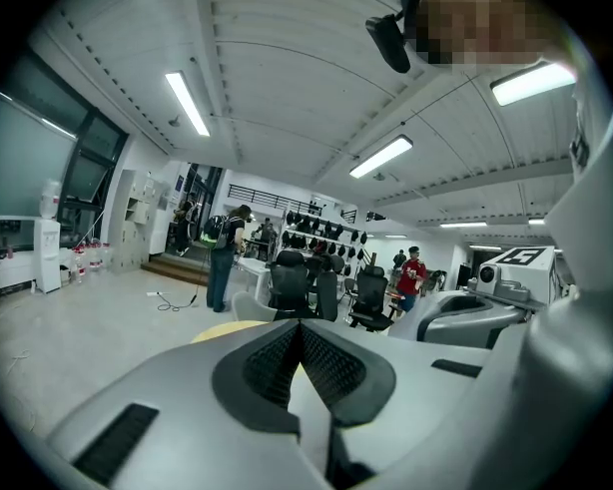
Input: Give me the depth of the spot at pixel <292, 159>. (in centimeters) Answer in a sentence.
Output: Measured from the camera, the spot at pixel <292, 159> is 288 centimeters away.
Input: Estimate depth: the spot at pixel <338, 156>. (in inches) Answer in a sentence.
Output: The camera is separated from the spot at pixel <338, 156> by 94 inches.
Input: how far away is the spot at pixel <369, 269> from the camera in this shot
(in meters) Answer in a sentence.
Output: From the viewpoint of this photo, the spot at pixel <369, 269> is 2.29 meters away.
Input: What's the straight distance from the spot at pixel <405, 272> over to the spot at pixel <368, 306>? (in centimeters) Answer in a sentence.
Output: Measured point to point, the spot at pixel <405, 272> and the spot at pixel <368, 306> are 129 centimeters apart.
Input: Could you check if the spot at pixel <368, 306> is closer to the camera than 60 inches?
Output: no
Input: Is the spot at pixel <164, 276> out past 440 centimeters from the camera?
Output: no
